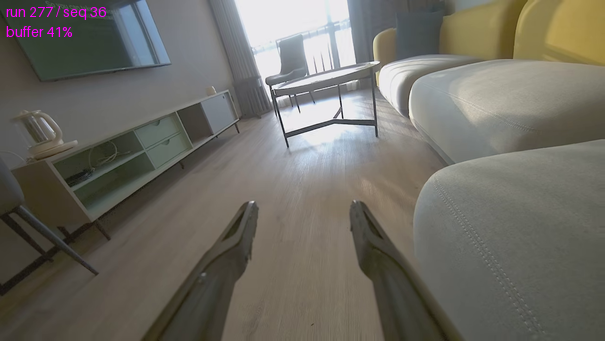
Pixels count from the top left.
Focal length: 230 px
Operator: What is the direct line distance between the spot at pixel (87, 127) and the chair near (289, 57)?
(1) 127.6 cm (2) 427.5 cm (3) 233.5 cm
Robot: 3
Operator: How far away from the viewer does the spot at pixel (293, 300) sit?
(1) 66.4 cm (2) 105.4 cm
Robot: 1
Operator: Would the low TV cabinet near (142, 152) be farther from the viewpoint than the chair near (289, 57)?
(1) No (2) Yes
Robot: 1
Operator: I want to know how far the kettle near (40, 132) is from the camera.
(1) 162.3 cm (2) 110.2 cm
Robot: 2
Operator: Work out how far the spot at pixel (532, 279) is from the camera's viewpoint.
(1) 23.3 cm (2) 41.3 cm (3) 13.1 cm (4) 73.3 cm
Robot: 1
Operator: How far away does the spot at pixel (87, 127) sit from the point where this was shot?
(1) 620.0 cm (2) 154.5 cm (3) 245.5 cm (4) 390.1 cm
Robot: 2
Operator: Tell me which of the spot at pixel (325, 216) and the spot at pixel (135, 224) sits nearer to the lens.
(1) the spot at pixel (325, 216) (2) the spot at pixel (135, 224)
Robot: 1
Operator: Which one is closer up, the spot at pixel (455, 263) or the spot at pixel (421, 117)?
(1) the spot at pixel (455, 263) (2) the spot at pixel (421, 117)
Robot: 1
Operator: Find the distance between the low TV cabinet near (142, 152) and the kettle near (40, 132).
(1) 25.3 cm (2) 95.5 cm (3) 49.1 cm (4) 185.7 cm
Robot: 3
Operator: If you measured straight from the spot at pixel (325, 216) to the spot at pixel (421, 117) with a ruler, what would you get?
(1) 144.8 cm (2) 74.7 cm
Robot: 2
